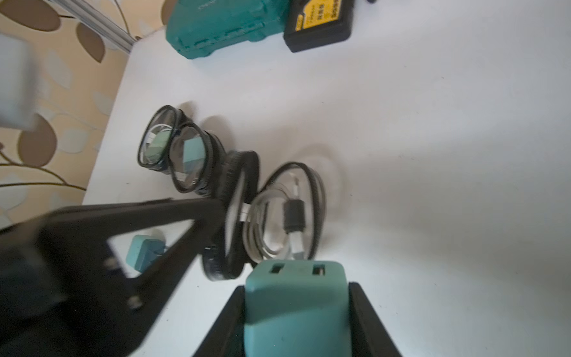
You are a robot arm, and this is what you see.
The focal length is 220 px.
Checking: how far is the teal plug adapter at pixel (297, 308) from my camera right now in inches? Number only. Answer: 3.1
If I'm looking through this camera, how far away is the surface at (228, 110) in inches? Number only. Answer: 13.6
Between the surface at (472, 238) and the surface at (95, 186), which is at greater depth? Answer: surface at (95, 186)
